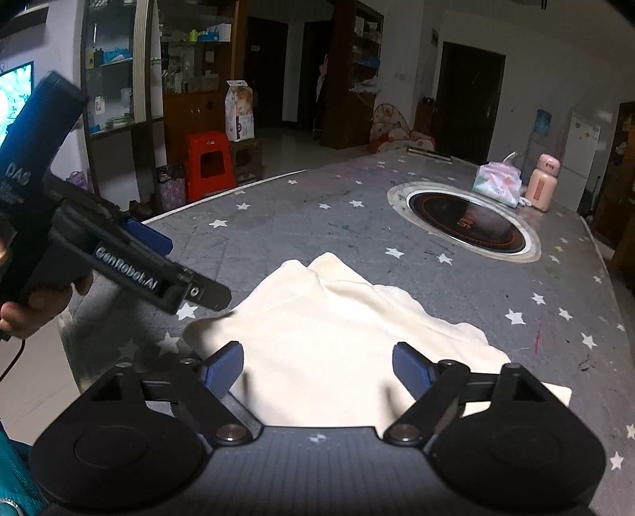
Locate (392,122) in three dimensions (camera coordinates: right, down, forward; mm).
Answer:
(1074, -2171, 3711)

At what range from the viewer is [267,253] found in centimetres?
33.3

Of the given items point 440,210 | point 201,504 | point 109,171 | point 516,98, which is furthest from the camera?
point 516,98

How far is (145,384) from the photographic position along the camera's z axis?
76mm

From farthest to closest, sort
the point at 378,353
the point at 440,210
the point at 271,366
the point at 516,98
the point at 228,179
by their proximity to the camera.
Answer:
the point at 516,98, the point at 228,179, the point at 440,210, the point at 378,353, the point at 271,366

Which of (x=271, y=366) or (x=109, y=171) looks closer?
(x=271, y=366)

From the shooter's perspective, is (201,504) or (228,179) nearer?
(201,504)

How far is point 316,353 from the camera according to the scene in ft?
0.649

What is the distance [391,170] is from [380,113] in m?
3.767

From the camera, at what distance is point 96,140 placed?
1.230 meters

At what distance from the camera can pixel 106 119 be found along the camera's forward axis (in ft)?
3.806

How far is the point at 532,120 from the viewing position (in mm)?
3115

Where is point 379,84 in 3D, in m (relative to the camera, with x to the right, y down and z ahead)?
(0.899, -2.764, 3.580)

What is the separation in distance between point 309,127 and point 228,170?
2.893m

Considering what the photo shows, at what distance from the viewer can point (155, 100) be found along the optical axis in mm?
1434

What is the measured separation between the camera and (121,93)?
1.109m

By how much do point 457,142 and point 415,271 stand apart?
15.456 ft

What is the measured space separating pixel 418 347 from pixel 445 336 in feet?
0.093

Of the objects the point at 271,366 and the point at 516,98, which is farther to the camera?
the point at 516,98

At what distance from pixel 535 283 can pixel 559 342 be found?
11.5 centimetres

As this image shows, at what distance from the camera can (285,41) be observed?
148.30 inches

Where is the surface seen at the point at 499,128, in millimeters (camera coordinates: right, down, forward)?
(2819, -2266, 3524)

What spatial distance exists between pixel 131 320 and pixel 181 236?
0.504 feet
